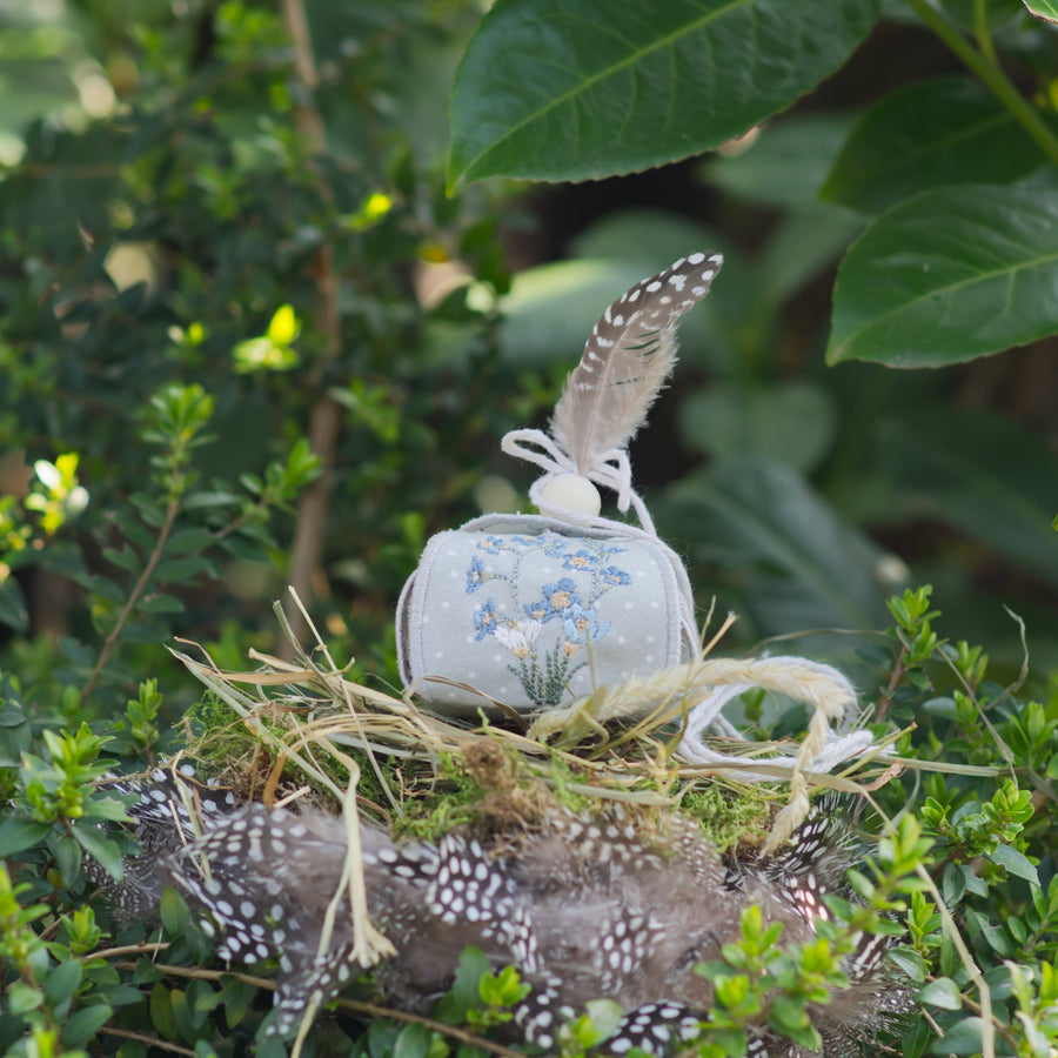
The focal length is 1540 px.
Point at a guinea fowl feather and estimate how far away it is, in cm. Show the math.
Location: (627, 361)
Endpoints: (568, 455), (695, 253)
Apparent size = √((695 − 568)² + (455 − 253)²) = 239 px
True size ≈ 6.9 cm
Depth = focal length × true size ÷ apparent size = 1540 × 6.9 ÷ 239 = 44.5 cm
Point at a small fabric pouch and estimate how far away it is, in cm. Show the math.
Location: (536, 614)
Endpoints: (397, 630), (680, 597)
Apparent size = √((680 − 397)² + (630 − 597)²) = 285 px
True size ≈ 7.7 cm
Depth = focal length × true size ÷ apparent size = 1540 × 7.7 ÷ 285 = 41.6 cm
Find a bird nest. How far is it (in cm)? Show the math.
Location: (490, 757)
Endpoints: (191, 728), (884, 781)
Apparent size = √((884 − 191)² + (781 − 728)²) = 695 px
True size ≈ 18.2 cm
Depth = focal length × true size ÷ apparent size = 1540 × 18.2 ÷ 695 = 40.3 cm
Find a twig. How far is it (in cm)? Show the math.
Location: (133, 597)
Endpoints: (84, 698), (178, 499)
Apparent size = √((178 − 84)² + (698 − 499)²) = 220 px
True size ≈ 7.2 cm
Depth = focal length × true size ÷ apparent size = 1540 × 7.2 ÷ 220 = 50.4 cm
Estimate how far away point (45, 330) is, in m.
0.629
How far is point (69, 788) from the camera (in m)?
0.379
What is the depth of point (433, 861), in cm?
37.1
